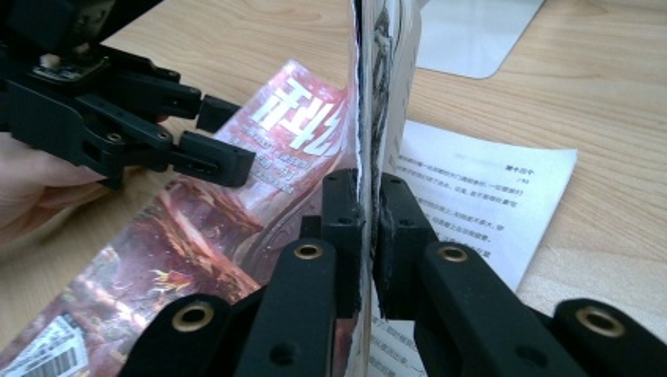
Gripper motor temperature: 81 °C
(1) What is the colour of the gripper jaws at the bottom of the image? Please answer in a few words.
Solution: Black with brass-coloured fittings
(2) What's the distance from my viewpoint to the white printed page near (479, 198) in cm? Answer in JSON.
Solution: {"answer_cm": 17}
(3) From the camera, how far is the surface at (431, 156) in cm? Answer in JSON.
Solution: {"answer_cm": 19}
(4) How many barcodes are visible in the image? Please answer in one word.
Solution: One
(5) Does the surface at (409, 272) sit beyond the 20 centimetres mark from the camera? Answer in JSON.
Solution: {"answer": false}
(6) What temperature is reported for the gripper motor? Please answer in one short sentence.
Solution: The reported gripper motor temperature is 81 °C.
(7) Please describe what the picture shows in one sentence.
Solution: A black gripper holds pages of an open book or magazine upright above a light wooden surface, while a hand and a second black gripper are visible on the left.
